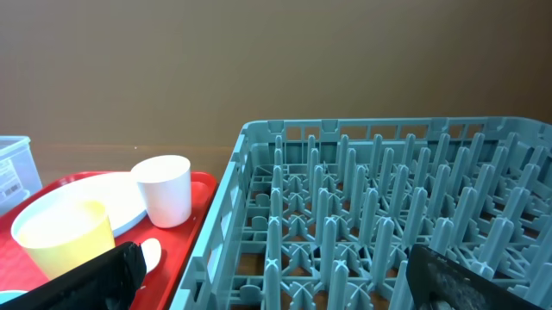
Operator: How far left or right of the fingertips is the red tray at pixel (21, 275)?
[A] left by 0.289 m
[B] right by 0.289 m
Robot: A
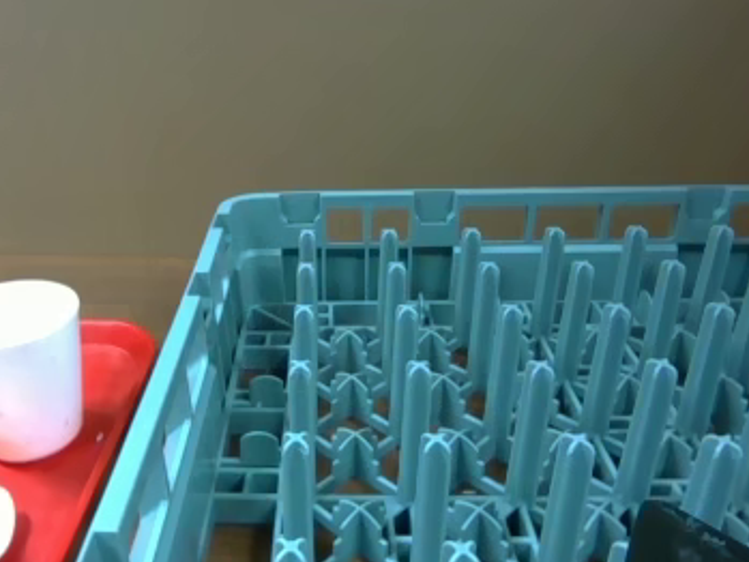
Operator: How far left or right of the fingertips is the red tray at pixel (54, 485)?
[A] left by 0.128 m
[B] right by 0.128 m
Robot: A
